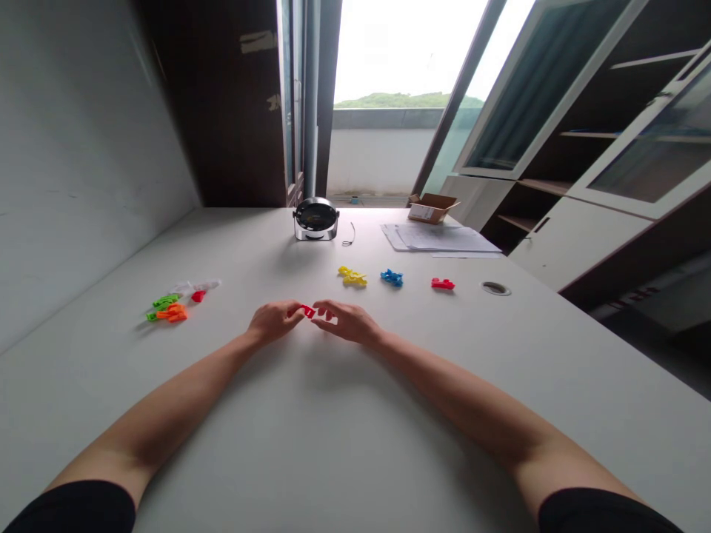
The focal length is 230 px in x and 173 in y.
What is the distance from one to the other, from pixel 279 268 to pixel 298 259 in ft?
0.237

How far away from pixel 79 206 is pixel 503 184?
7.679ft

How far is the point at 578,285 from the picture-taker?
1667mm

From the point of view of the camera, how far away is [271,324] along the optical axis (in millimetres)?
400

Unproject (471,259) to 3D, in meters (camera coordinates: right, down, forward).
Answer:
(0.346, -0.030, 0.827)

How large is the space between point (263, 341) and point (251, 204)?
0.954 meters

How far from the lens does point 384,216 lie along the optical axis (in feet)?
3.547

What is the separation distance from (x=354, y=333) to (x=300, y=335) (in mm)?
114

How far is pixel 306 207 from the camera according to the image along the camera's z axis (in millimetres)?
736

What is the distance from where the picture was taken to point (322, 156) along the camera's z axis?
6.038 ft

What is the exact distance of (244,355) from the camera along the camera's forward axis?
35.9cm

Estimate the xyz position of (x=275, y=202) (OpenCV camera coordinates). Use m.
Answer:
(-0.387, -0.414, 1.063)

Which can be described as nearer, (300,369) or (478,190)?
(300,369)

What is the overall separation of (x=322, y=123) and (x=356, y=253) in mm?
1537

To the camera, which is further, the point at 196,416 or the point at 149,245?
the point at 149,245

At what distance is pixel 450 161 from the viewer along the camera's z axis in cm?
201.9

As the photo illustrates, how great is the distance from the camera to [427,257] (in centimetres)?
79.5

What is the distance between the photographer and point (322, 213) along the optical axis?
0.751 meters

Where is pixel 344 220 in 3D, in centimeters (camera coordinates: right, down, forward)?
(-5.2, -27.0, 102.5)

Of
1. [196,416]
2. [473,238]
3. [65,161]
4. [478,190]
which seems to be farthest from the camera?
[478,190]

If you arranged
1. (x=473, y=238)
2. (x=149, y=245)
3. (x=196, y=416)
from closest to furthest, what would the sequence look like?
(x=196, y=416)
(x=149, y=245)
(x=473, y=238)

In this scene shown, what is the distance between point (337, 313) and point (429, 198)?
0.807 metres
